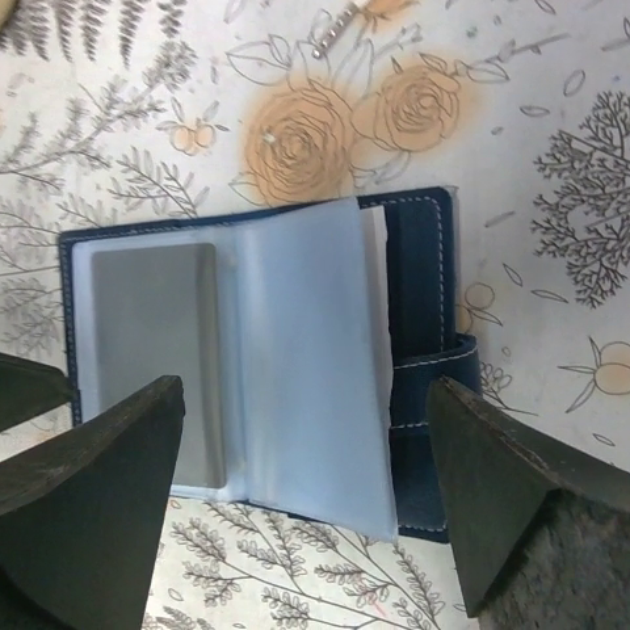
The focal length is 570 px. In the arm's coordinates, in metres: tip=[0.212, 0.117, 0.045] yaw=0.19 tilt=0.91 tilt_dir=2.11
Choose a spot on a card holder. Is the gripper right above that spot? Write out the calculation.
Card holder: at (335, 475)
Going straight down, the gripper lands at: (335, 380)
Gap right in the picture ≈ -0.001 m
Gap up in the picture ≈ -0.029 m
Picture right, in the arm's axes = (cos(yaw), sin(yaw)) = (cos(0.19), sin(0.19)) = (0.982, 0.189)
Picture up, in the arm's axes = (-sin(yaw), cos(yaw)) = (-0.189, 0.982)
Move = gap right · picture right + gap up · picture up = -0.001 · (0.982, 0.189) + (-0.029) · (-0.189, 0.982) = (0.004, -0.029) m
New position = tip + move = (0.212, 0.117) + (0.004, -0.029) = (0.216, 0.088) m
Length of the move = √(0.004² + (-0.029)²) = 0.029 m
Lined up (within 0.02 m)? 0.029 ≥ 0.02, so no
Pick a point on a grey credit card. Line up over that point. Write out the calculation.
Grey credit card: at (156, 281)
Going straight down, the gripper lands at: (335, 380)
Gap right in the picture ≈ -0.068 m
Gap up in the picture ≈ 0.030 m
Picture right, in the arm's axes = (cos(yaw), sin(yaw)) = (cos(0.19), sin(0.19)) = (0.982, 0.189)
Picture up, in the arm's axes = (-sin(yaw), cos(yaw)) = (-0.189, 0.982)
Move = gap right · picture right + gap up · picture up = -0.068 · (0.982, 0.189) + 0.030 · (-0.189, 0.982) = (-0.072, 0.017) m
New position = tip + move = (0.212, 0.117) + (-0.072, 0.017) = (0.140, 0.134) m
Length of the move = √((-0.072)² + 0.017²) = 0.074 m
Lined up before the move (within 0.02 m)? 0.074 ≥ 0.02, so no
